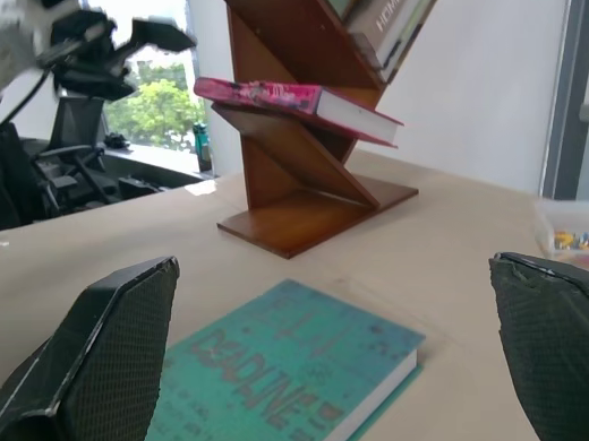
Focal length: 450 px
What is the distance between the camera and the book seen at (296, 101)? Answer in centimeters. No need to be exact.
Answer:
46 centimeters
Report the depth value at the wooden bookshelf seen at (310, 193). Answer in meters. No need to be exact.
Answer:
0.71 meters
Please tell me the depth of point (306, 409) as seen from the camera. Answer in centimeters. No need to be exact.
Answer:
29 centimeters
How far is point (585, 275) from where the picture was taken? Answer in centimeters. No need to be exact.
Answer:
8 centimeters
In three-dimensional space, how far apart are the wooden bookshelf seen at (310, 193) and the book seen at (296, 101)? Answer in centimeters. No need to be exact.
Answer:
27 centimeters
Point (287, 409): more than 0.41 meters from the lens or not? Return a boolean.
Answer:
false
